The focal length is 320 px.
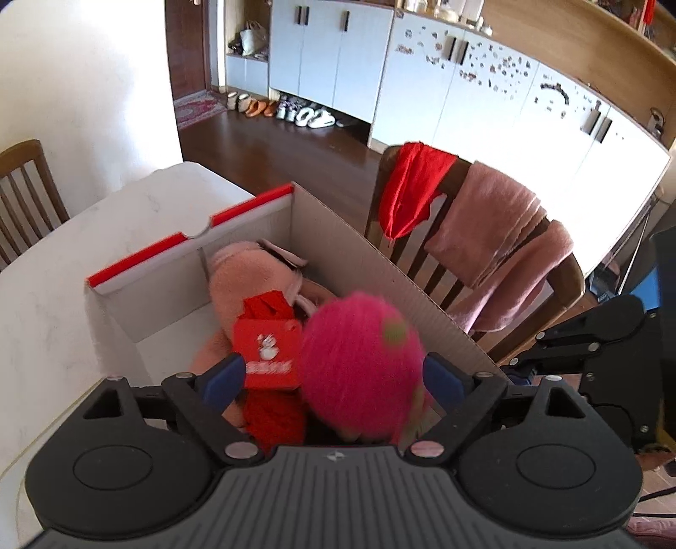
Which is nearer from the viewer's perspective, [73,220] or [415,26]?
[73,220]

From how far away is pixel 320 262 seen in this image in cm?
30.6

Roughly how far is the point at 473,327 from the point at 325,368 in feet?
1.813

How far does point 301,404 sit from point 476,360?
0.404 feet

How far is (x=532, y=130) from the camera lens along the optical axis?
1.225 m

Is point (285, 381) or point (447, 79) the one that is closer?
point (285, 381)

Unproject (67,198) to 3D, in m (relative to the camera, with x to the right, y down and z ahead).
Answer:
(-0.959, -0.306, 0.812)

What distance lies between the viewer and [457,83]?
52.14 inches

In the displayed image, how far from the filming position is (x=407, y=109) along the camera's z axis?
5.301 ft

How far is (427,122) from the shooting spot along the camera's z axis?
1.593 m

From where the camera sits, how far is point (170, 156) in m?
1.115

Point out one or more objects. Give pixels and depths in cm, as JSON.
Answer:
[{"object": "red cloth", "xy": [410, 186], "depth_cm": 55.7}, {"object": "red packet", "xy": [268, 350], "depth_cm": 20.1}, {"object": "pink towel", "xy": [494, 236], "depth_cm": 51.8}, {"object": "open cardboard box", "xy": [190, 240], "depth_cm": 24.0}, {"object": "bright pink plush toy", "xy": [359, 359], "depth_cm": 15.2}]

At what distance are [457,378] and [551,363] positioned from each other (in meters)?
0.115

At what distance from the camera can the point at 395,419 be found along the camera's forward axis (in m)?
0.147

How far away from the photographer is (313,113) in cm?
204.7

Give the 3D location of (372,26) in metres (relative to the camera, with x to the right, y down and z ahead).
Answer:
(0.219, -1.457, 1.359)

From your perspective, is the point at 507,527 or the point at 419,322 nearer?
the point at 507,527

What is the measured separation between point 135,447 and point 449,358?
0.707 ft
